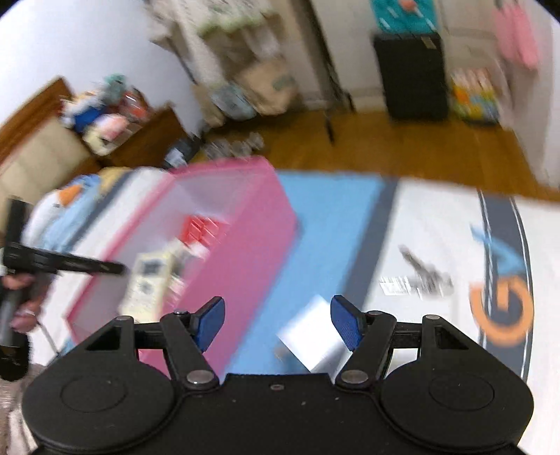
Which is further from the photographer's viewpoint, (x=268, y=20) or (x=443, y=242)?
(x=268, y=20)

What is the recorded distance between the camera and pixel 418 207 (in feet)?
0.961

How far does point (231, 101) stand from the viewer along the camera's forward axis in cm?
143.2

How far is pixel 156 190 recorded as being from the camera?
14.51 inches

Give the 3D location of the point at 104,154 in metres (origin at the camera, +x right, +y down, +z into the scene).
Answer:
(-0.771, -0.408, 0.949)

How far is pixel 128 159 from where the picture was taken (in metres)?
1.037

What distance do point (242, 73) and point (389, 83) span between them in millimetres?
816

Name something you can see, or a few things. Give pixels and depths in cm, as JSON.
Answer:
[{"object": "white card", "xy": [311, 333], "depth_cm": 21.7}]

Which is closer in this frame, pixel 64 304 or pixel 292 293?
pixel 292 293

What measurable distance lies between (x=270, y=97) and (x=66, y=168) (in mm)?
1149

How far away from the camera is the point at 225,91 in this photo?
4.553 ft

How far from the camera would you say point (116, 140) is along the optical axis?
3.179 ft

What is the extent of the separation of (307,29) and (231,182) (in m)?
1.534

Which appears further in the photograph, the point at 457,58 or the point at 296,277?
the point at 457,58

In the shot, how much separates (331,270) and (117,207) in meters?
0.658

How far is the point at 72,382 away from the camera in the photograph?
0.143 ft

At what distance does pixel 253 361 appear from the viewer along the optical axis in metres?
0.241

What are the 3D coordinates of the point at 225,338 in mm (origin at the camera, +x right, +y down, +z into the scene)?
(-47, 89, 235)
